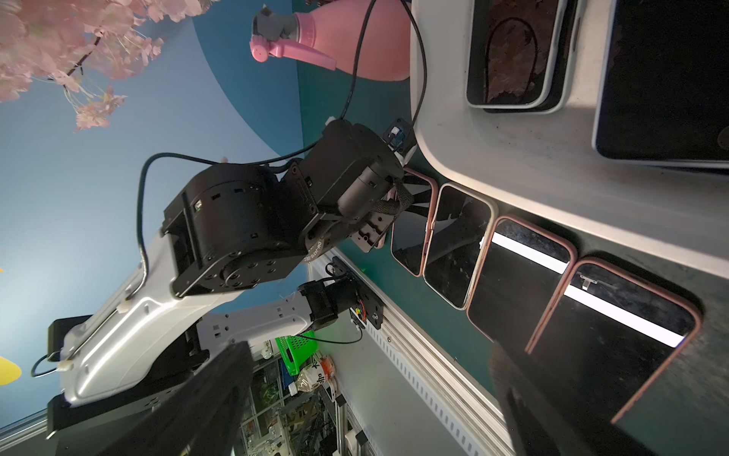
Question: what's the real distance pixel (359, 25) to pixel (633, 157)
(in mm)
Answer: I get 251 millimetres.

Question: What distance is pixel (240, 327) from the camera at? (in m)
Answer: The camera is 0.380 metres from pixel (240, 327).

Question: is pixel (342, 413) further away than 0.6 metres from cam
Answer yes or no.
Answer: Yes.

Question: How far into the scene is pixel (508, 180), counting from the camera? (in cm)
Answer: It's 18.8 centimetres away.

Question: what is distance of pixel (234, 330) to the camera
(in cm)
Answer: Depth: 37.0 centimetres.

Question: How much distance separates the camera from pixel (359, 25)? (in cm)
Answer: It's about 26.2 centimetres away.

